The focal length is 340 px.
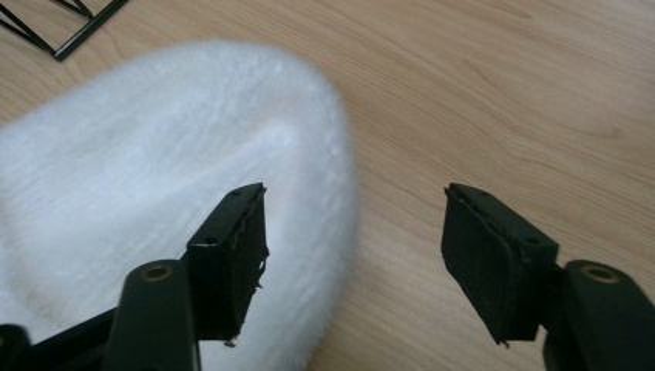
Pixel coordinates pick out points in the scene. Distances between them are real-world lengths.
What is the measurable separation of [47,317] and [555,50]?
31.3cm

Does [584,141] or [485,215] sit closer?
[485,215]

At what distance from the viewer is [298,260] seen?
14.4cm

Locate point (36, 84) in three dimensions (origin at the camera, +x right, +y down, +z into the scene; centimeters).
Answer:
(-17.5, -6.1, 20.1)

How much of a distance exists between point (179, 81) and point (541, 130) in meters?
0.199

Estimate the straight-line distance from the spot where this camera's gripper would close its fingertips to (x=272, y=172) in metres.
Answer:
0.056

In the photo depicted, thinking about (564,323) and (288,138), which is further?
(288,138)

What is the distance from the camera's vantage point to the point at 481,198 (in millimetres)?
89

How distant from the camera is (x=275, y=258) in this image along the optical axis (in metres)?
0.142

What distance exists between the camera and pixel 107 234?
0.516 ft

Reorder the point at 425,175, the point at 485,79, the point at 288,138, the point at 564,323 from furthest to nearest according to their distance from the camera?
1. the point at 485,79
2. the point at 425,175
3. the point at 288,138
4. the point at 564,323

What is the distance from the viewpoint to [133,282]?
6.2 cm

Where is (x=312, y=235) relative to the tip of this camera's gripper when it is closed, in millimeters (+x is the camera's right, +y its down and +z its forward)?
(-15, 15, 34)

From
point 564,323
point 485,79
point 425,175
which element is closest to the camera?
point 564,323

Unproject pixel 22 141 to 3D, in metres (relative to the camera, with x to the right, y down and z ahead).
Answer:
(-0.144, -0.021, 0.158)

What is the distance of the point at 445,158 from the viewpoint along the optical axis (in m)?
0.188

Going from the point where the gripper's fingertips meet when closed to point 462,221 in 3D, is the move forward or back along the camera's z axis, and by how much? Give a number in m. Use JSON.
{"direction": "back", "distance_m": 0.022}

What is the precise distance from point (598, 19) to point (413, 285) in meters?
0.221

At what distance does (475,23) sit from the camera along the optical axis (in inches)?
8.70

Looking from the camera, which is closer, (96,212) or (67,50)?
(96,212)

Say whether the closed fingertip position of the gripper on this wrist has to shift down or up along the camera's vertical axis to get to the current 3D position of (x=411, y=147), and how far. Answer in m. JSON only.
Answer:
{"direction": "up", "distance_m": 0.028}

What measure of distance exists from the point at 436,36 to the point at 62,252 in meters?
0.240

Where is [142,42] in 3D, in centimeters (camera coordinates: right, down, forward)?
(-11.8, -9.1, 21.3)

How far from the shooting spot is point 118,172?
0.164 meters

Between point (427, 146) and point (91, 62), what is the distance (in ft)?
0.692

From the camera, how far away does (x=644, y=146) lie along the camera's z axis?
7.54 inches

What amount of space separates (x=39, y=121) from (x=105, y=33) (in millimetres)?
88
